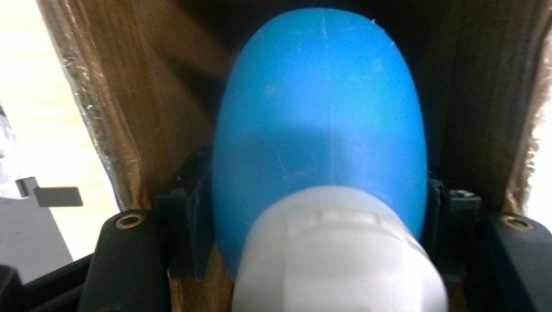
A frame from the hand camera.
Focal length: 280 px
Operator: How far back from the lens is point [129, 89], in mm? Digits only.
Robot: 74
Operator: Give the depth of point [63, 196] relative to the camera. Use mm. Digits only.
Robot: 278
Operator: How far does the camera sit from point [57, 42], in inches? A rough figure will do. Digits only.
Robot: 2
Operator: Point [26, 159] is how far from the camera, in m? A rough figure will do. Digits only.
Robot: 0.26
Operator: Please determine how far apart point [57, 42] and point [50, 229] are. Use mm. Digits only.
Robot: 1308
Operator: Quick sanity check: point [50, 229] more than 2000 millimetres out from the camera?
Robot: no
